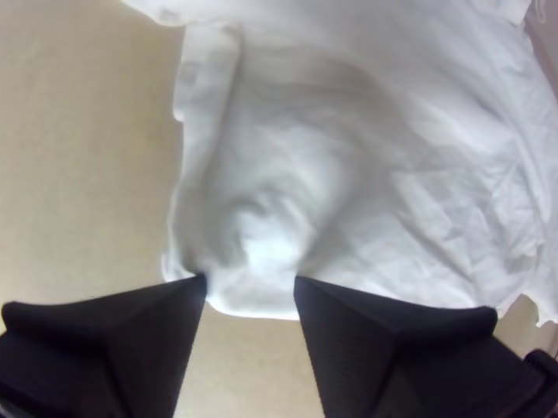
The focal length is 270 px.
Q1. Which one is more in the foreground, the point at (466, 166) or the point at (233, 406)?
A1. point at (233, 406)

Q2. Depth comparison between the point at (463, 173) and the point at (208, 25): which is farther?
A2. point at (463, 173)

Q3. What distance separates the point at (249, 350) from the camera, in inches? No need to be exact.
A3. 5

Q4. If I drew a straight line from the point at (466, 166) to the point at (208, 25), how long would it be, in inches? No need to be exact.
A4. 7

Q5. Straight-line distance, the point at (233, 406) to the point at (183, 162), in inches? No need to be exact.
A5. 5

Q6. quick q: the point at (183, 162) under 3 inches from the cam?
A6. No.

